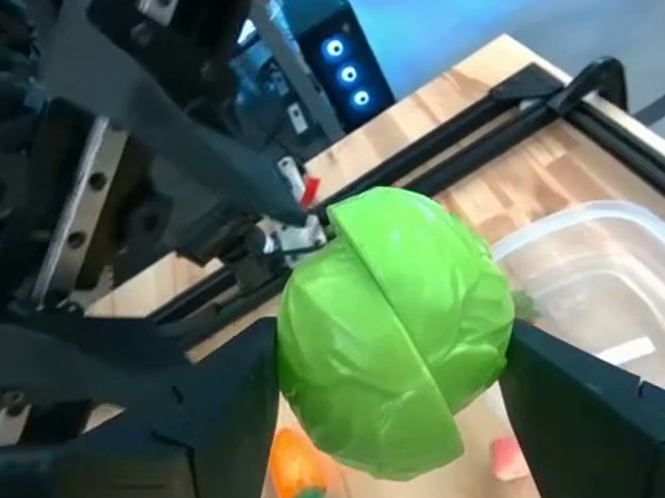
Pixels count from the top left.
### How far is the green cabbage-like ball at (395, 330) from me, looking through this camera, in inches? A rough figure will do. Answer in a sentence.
I'd say 3 inches.

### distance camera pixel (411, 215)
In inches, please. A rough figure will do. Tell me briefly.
Somewhere near 4 inches.

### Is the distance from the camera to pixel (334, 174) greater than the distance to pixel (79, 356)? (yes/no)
yes

